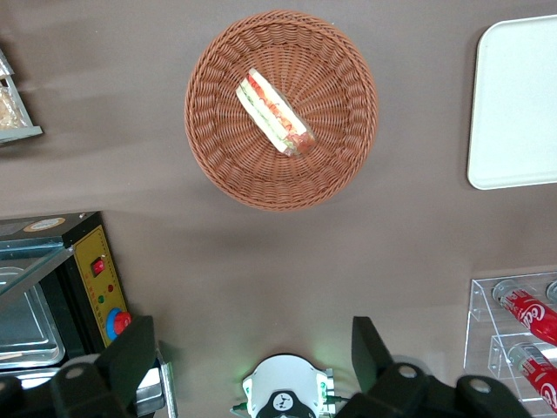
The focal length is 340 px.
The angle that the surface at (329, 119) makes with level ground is 4°.
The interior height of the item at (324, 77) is 4.8 centimeters.
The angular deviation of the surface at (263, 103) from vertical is 45°.
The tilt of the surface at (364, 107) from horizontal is 60°.
